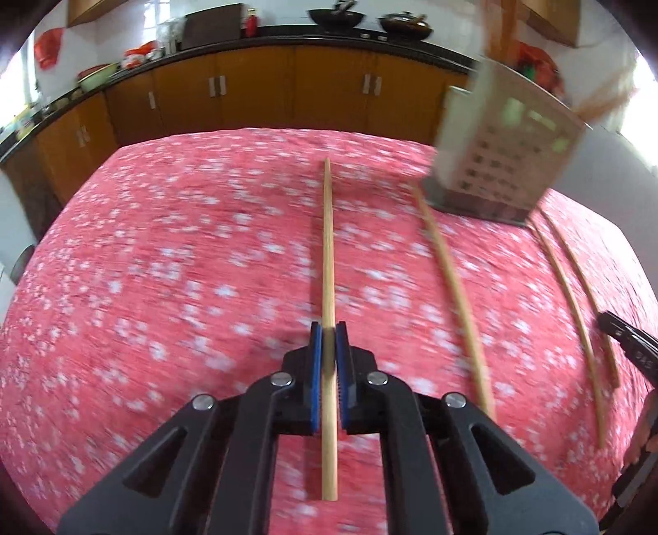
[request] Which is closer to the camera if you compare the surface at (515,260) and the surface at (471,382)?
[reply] surface at (471,382)
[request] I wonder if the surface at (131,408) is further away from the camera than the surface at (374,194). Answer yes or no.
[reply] no
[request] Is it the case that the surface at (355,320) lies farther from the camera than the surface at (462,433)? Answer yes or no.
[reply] yes
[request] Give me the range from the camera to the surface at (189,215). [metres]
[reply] 0.179
